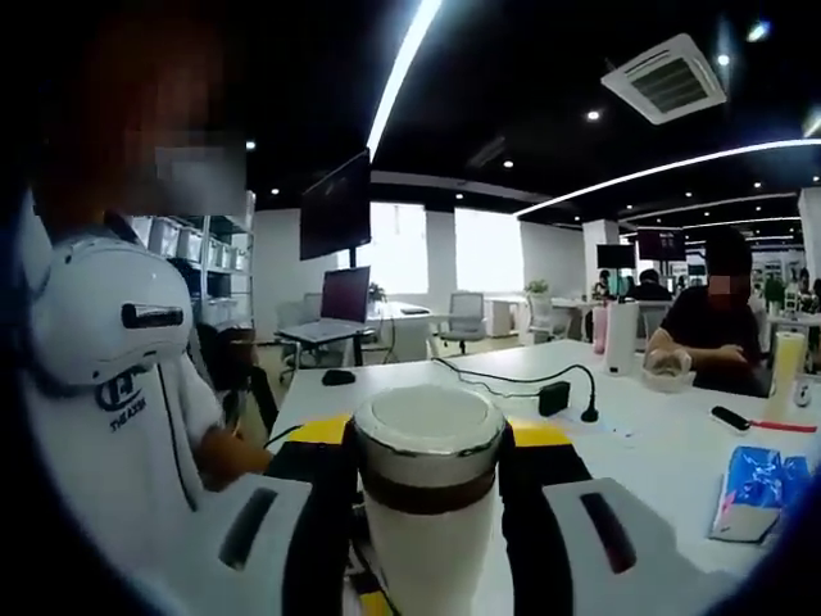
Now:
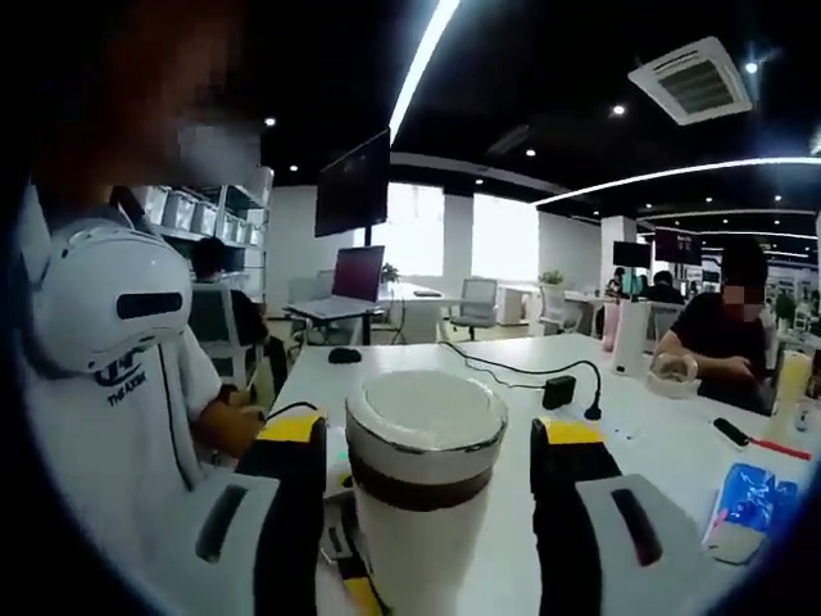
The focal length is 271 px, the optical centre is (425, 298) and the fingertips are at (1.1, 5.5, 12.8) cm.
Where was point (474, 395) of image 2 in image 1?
[471, 404]
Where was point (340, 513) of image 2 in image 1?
[351, 531]
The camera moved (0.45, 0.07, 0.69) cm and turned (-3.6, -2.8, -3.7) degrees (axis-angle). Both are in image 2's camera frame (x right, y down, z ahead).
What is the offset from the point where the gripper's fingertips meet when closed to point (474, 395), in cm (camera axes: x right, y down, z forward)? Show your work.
Match in image 1: (471, 404)
Lens distortion: small
Without the rotation = (471, 404) rotated by (3.6, 2.8, 3.7) degrees = (477, 389)
Shift in y = 389 - 395 = -6 px, too small to triangulate
Depth: about 10.3 cm
Right of the camera: about 2.0 cm
Down from the camera: about 3.9 cm
Offset = (right, down, depth) - fingertips = (2.0, 3.9, 10.3) - (1.1, 5.5, 12.8) = (0.9, -1.6, -2.5) cm
If I closed now, would that point be between the fingertips? maybe
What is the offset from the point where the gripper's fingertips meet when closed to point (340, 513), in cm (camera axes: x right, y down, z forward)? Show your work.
Match in image 1: (351, 531)
Lens distortion: too large to triangulate
Depth: about 17.9 cm
Right of the camera: about -7.7 cm
Down from the camera: about 19.7 cm
Offset = (right, down, depth) - fingertips = (-7.7, 19.7, 17.9) - (1.1, 5.5, 12.8) = (-8.8, 14.2, 5.1) cm
If I closed now, would that point be between the fingertips? no
